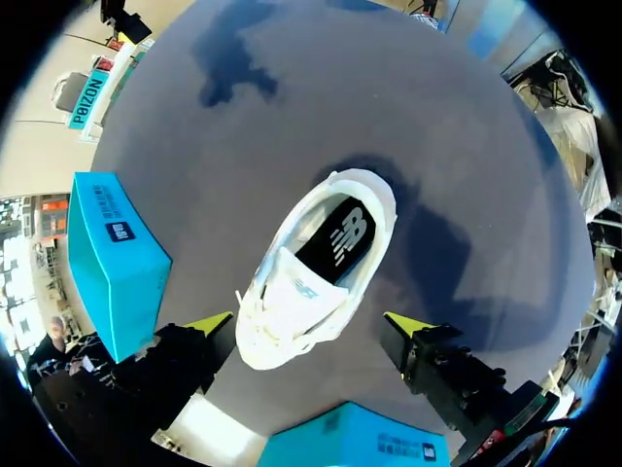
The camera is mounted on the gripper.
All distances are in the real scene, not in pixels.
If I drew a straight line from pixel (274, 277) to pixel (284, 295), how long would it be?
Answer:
0.016 meters
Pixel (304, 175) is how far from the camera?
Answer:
0.249 meters
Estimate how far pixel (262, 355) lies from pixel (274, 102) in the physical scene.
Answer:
0.319 meters
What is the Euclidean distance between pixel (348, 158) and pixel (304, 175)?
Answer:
0.059 meters
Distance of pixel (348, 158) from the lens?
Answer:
0.235 meters
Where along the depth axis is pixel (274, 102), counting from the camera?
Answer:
0.244 meters
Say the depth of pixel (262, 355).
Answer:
0.182 meters
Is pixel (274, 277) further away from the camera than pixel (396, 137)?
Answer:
No
